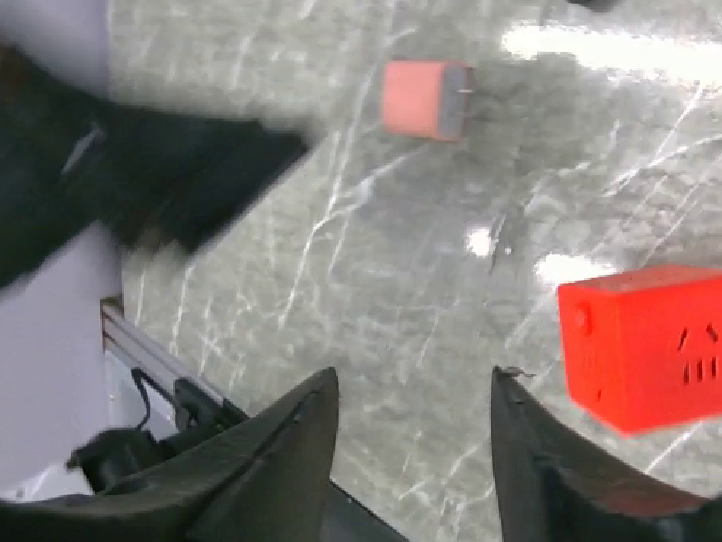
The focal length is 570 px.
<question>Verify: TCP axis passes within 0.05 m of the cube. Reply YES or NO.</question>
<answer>NO</answer>
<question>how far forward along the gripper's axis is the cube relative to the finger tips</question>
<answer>That'd be 0.054 m.</answer>
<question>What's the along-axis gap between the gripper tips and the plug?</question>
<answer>0.215 m in the pointing direction.</answer>
